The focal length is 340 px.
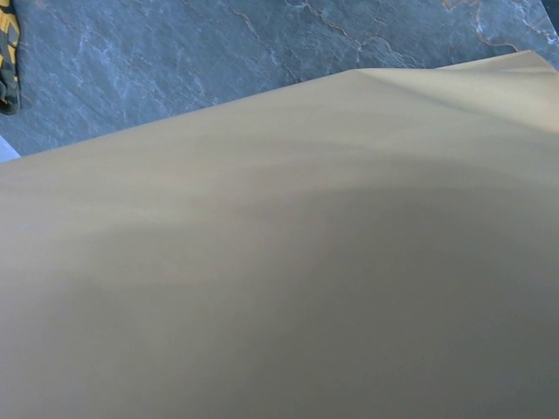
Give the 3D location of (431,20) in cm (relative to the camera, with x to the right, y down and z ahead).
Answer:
(9.8, -12.7, 22.6)

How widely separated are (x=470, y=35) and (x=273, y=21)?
0.476ft

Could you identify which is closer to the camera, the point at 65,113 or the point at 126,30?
the point at 126,30

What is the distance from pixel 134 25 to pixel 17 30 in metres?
0.201

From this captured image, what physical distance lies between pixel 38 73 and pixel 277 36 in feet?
1.207

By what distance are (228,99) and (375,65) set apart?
14.7 cm

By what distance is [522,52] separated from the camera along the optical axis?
214 mm

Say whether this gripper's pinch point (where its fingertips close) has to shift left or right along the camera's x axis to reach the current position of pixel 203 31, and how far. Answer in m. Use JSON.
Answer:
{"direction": "left", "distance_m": 0.071}

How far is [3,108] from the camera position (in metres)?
0.512

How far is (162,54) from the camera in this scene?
0.342m

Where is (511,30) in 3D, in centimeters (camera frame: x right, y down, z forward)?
(14.1, -11.2, 21.0)

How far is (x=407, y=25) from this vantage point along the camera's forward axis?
233 millimetres

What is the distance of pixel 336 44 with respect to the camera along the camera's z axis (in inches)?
10.31

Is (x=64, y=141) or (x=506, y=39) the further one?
(x=64, y=141)

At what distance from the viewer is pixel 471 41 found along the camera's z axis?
222mm

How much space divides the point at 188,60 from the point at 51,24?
0.196m

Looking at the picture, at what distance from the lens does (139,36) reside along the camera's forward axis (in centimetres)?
34.2

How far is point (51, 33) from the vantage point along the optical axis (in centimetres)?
39.8

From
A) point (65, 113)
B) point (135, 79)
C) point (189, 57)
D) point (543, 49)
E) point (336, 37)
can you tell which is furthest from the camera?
point (65, 113)

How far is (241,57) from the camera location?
30.4 cm

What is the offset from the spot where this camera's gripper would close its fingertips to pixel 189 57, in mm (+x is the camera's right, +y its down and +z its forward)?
(-91, -167, 180)

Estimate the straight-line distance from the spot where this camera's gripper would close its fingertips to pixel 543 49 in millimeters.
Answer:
208

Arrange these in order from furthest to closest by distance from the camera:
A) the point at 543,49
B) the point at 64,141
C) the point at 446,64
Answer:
1. the point at 64,141
2. the point at 446,64
3. the point at 543,49

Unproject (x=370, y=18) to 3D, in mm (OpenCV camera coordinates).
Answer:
(62, -137, 242)

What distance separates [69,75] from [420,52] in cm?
41.5

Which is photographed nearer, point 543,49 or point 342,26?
point 543,49
